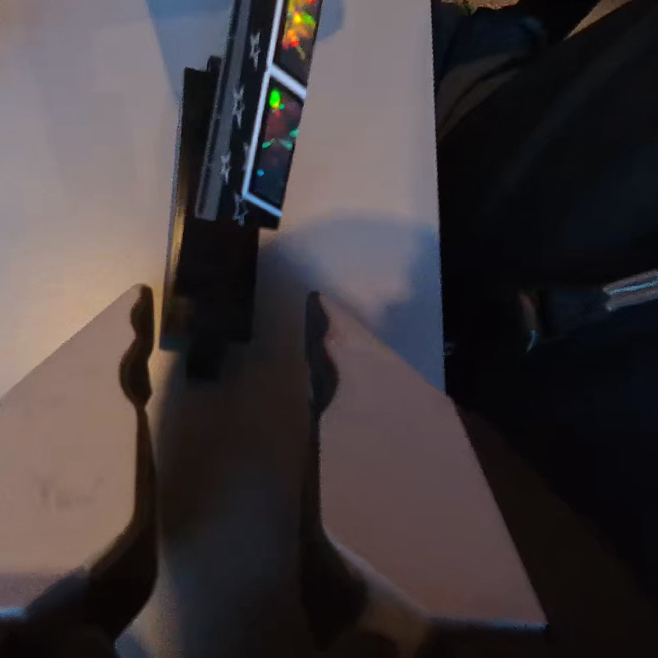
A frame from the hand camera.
1. From the surface at (43,539), how far is the surface at (220,585)?
(a) 82 millimeters (b) 147 millimeters (c) 45 millimeters
(a)
2. Which one is less deep in the scene, the surface at (161,113) or the surface at (12,406)?
(a) the surface at (161,113) (b) the surface at (12,406)
(b)
3. How far into the scene is the surface at (551,90), counting from the camera?
(a) 412 millimeters (b) 225 millimeters (c) 123 millimeters (d) 67 millimeters
(b)
4. Is the surface at (472,91) more remote from the camera than the surface at (43,539)?
(a) No (b) Yes
(b)
5. How far does the surface at (407,77) lie from the point of view of this shot?
(a) 98 millimeters (b) 213 millimeters
(b)
